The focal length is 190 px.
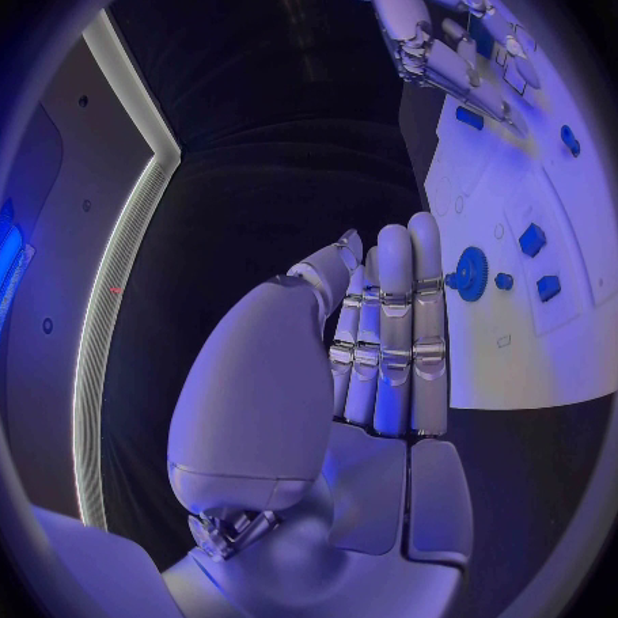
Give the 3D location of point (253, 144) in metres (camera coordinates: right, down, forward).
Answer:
(-0.358, -0.852, 0.985)

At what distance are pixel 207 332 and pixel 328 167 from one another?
2.613ft

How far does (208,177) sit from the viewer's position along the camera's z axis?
0.998 m

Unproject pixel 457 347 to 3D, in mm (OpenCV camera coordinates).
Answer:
(236, 48, 235)

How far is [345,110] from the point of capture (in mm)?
897

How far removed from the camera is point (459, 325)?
0.231m

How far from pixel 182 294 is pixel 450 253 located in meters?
0.986

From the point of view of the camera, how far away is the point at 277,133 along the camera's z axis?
3.164 feet

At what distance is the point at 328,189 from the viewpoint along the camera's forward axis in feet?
2.430

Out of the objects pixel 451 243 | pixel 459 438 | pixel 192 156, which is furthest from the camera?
pixel 192 156

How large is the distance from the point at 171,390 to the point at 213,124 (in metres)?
1.551

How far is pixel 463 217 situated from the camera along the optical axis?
214mm

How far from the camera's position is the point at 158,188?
1114 millimetres

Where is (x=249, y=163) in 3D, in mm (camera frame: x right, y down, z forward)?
(-348, -682, 923)

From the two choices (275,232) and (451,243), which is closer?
(451,243)

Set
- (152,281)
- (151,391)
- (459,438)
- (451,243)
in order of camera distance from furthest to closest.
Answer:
1. (152,281)
2. (151,391)
3. (451,243)
4. (459,438)

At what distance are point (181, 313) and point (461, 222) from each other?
38.75 inches

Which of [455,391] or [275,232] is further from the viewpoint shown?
[275,232]

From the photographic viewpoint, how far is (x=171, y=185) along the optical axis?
44.59 inches

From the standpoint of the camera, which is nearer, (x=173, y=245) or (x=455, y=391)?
(x=455, y=391)

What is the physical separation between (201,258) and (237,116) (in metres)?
0.990

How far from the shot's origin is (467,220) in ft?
0.667

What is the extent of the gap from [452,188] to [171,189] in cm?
170.1
